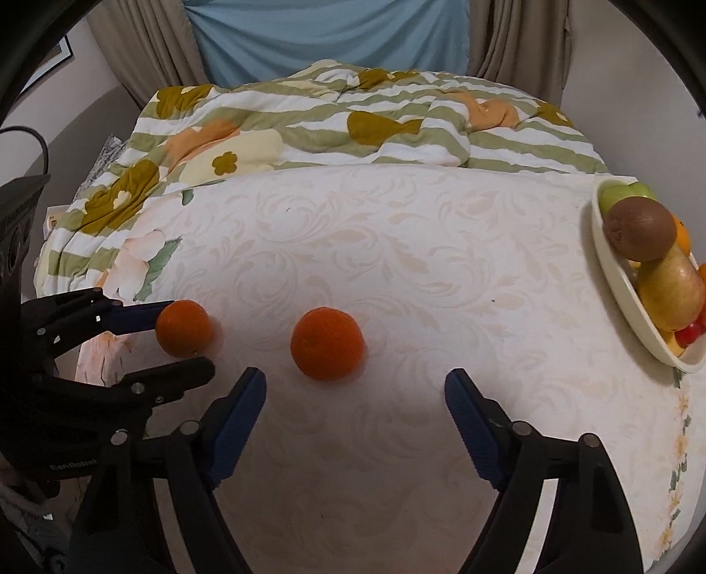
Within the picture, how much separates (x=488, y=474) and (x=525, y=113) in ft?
3.09

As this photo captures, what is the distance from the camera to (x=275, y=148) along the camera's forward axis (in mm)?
529

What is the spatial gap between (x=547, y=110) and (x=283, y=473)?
115.0 centimetres

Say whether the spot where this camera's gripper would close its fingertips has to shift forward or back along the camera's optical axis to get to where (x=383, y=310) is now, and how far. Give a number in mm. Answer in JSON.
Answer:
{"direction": "forward", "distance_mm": 26}

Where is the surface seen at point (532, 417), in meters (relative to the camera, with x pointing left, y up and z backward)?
(-0.099, -0.064, -0.116)

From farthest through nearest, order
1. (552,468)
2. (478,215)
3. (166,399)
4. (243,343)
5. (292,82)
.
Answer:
(292,82)
(478,215)
(243,343)
(166,399)
(552,468)

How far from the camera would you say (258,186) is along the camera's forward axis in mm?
223

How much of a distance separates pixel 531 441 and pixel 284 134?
669 mm

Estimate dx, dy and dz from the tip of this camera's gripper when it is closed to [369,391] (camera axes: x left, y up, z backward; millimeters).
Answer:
(-7, -10, -6)

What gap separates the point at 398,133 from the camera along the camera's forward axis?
1.602 ft

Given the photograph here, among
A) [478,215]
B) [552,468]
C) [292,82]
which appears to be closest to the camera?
[552,468]

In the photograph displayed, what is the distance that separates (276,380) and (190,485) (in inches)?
3.92

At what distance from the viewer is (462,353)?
5.45 inches

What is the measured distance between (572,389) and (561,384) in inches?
0.41

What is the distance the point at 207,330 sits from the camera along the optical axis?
0.485 ft

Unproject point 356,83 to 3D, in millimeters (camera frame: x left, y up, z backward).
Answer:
(-11, 754, -711)

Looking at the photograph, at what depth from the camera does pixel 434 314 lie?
15.0 centimetres

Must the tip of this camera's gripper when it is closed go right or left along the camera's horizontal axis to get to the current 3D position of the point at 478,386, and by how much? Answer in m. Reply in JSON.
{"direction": "right", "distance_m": 0.065}

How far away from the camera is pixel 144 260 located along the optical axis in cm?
20.3

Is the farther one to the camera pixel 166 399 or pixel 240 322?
pixel 240 322

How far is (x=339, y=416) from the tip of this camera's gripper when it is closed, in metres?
0.02

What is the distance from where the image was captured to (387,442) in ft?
0.40

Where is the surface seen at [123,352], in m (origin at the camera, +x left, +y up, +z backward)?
(0.191, -0.042, -0.161)

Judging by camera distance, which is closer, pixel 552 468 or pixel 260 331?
pixel 552 468

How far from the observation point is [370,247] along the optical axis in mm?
176

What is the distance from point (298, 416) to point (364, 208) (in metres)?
0.15
